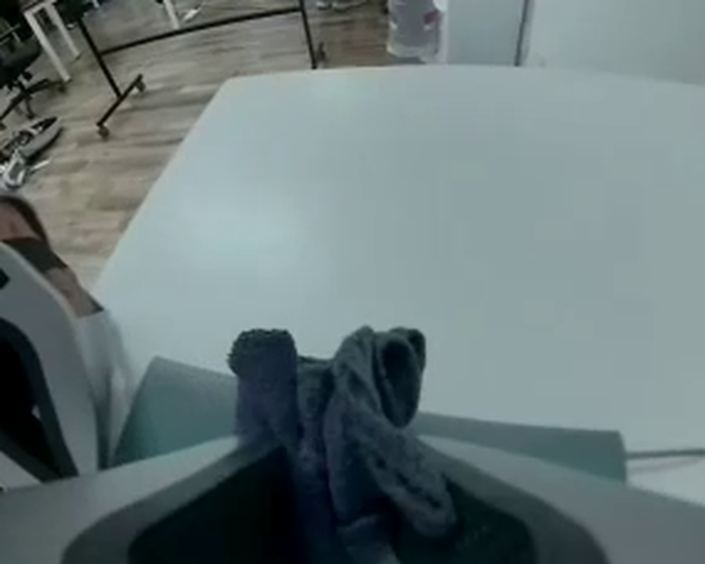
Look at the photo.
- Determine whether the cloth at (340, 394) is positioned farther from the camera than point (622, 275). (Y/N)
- N
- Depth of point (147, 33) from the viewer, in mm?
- 2404mm.
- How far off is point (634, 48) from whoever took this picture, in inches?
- 19.0in, roughly.
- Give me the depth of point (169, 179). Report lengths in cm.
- Its depth is about 26.8cm.
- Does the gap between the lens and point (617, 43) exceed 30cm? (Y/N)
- Y
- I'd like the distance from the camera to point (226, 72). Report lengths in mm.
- Roughly 1903mm from the viewpoint.
